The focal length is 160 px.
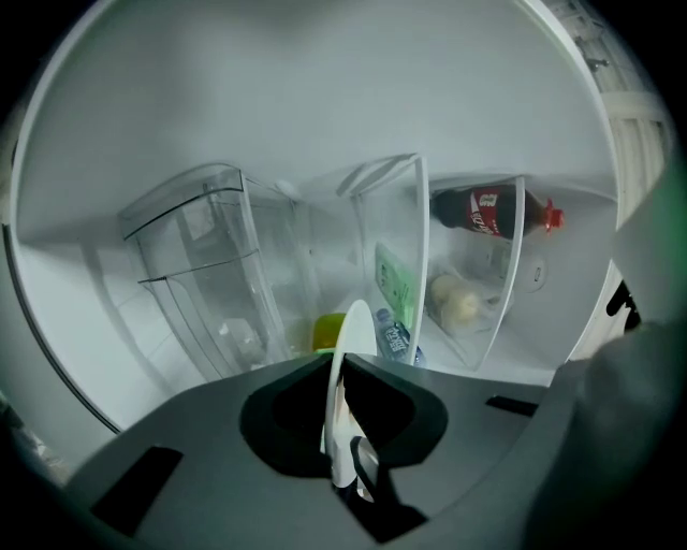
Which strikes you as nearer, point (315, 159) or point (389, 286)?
point (315, 159)

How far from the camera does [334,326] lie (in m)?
0.383

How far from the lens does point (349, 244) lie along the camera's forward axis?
0.427 m

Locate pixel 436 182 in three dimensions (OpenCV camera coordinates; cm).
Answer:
(18.3, -18.0, 26.0)

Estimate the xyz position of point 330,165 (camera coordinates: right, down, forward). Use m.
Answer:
(-0.012, -0.119, 0.156)

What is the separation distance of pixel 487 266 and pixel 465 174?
36.6 centimetres

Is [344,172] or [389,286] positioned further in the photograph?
[389,286]

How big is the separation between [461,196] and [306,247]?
0.382m

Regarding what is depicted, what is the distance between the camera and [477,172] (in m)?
0.168

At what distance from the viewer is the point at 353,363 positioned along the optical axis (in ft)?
0.293

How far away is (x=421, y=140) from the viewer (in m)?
0.098

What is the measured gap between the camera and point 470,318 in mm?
343

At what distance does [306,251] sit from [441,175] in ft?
1.101

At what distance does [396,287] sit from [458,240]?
0.372 meters

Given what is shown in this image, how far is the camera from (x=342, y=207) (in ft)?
1.281

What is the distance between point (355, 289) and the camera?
0.478m

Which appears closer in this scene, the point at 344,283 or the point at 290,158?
the point at 290,158

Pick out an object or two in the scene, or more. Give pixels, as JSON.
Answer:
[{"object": "plate", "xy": [351, 349]}]
